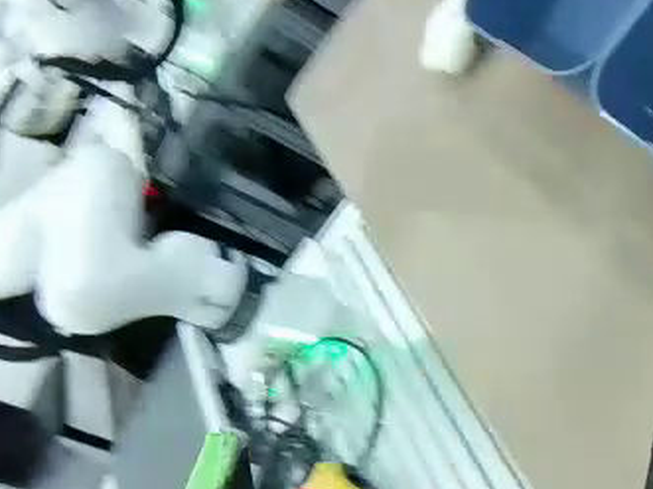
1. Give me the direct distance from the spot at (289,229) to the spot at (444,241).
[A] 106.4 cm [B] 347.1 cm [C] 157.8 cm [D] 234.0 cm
C
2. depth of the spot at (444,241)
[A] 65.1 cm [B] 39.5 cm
A
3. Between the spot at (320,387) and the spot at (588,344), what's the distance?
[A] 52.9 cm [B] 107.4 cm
A
